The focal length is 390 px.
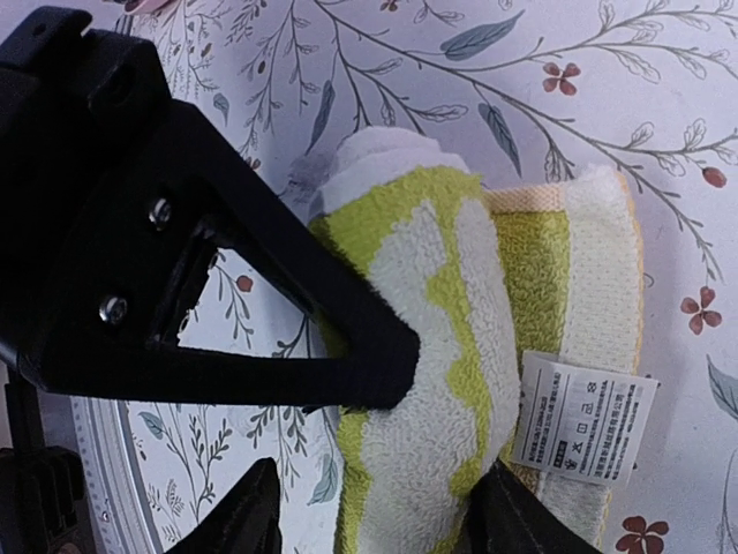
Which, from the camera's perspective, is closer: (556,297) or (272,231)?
(272,231)

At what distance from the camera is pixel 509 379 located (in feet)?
0.266

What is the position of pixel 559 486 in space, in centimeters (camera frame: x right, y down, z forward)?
(5.2, 5.8, 8.9)

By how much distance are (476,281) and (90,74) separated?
86 millimetres

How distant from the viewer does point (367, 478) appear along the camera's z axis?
0.075 m

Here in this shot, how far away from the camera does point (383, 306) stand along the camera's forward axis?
81 millimetres

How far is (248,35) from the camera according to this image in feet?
0.657

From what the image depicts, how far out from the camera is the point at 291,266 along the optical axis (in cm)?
7.7

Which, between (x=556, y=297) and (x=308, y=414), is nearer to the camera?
(x=556, y=297)

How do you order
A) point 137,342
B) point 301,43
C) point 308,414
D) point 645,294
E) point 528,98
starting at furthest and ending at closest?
point 301,43 → point 308,414 → point 528,98 → point 645,294 → point 137,342

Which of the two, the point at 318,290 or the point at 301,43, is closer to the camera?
the point at 318,290

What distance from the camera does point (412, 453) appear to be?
0.075 m

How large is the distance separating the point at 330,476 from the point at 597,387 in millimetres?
101

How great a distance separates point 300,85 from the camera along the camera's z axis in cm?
16.8

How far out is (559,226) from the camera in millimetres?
97

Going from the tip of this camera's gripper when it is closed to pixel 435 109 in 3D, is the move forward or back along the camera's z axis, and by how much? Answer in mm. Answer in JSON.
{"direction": "forward", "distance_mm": 37}

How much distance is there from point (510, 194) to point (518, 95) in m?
0.038

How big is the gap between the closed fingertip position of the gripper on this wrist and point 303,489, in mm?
66

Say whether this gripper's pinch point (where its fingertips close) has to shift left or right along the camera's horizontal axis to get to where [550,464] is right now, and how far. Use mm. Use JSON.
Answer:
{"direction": "right", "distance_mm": 47}

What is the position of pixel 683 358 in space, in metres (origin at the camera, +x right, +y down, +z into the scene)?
(0.085, 0.023, 0.082)

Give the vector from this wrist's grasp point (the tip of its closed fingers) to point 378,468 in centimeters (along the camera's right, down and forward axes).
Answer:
(0.0, -1.2, -1.9)

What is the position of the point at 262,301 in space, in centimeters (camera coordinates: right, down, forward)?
(-4.6, 1.2, 16.3)

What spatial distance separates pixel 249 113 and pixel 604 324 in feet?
0.603

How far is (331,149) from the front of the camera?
0.502 ft

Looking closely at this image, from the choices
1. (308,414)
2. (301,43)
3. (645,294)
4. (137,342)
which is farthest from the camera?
(301,43)

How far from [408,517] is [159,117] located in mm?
98
